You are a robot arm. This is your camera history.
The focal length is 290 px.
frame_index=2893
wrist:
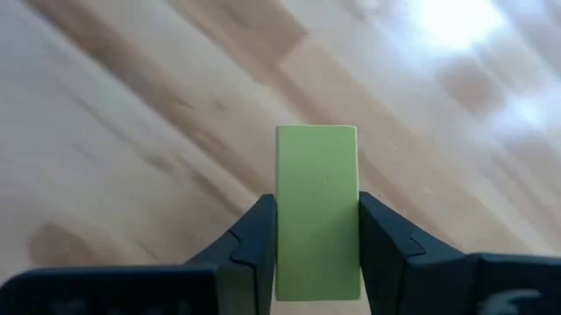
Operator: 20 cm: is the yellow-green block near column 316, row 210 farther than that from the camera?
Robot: No
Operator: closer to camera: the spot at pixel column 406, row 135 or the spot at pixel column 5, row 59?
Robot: The spot at pixel column 5, row 59 is in front.
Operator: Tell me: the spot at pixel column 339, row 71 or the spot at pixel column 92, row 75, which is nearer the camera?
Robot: That would be the spot at pixel column 92, row 75.
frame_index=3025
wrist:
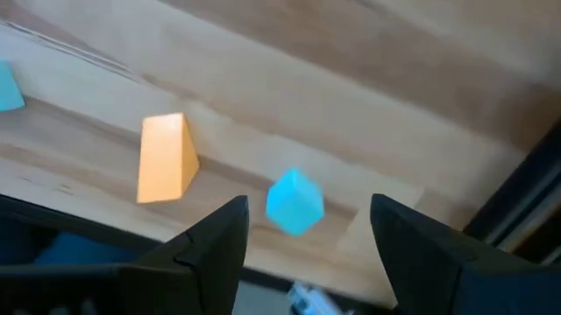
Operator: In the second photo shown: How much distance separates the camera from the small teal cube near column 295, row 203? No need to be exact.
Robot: Close to 19 cm.
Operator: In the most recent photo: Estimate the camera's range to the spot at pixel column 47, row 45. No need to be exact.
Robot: Estimated at 17 cm.
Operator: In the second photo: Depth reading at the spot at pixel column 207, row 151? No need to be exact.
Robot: That's 21 cm.
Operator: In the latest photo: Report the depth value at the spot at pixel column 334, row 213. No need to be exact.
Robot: That's 23 cm.
